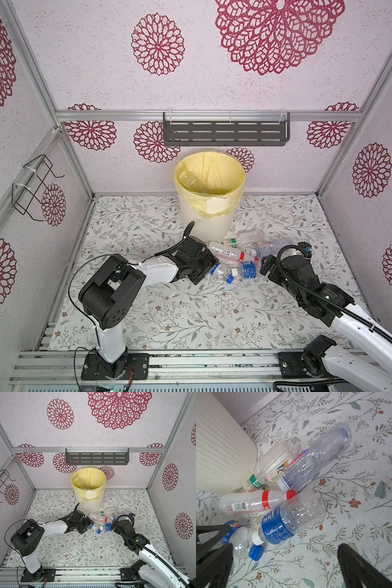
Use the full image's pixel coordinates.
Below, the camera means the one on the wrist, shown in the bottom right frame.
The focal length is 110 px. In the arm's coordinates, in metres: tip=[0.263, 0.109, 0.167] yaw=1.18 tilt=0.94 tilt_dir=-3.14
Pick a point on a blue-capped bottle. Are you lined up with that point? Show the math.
Blue-capped bottle: pixel (240, 543)
Spot straight below the gripper: (321, 540)
Gap right in the picture ~ -0.166 m
Gap up in the picture ~ -0.006 m
Picture right, in the arm's axes = (cos(yaw), sin(yaw)) = (cos(1.18), sin(1.18)) = (0.381, 0.925)
Picture up, in the arm's axes = (-sin(yaw), cos(yaw)) = (-0.925, 0.381)
Move = gap right * picture right + gap up * picture up = -0.166 * (0.381, 0.925) + (-0.006) * (-0.925, 0.381) = (-0.058, -0.156) m
Goal = tip + move = (0.263, 0.109) + (-0.058, -0.156) = (0.205, -0.047) m
Distance to move = sqrt((-0.058)**2 + (-0.156)**2) = 0.166 m
Lined up (within 0.02 m)? 0.166 >= 0.02, so no
